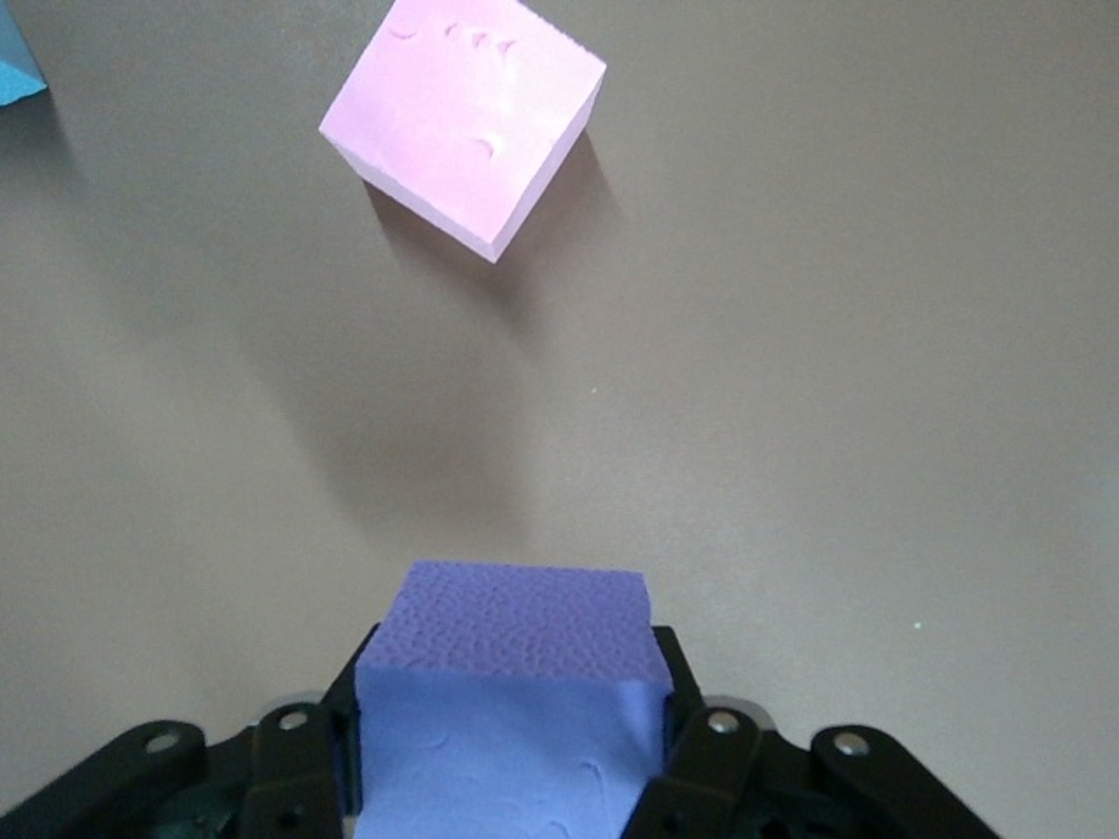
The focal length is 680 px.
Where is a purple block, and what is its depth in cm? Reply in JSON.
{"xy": [514, 686], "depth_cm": 12.3}
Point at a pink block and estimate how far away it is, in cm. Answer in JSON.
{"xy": [464, 104], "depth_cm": 19.5}
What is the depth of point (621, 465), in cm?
27.4
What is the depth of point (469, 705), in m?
0.123
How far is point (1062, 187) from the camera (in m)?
0.271
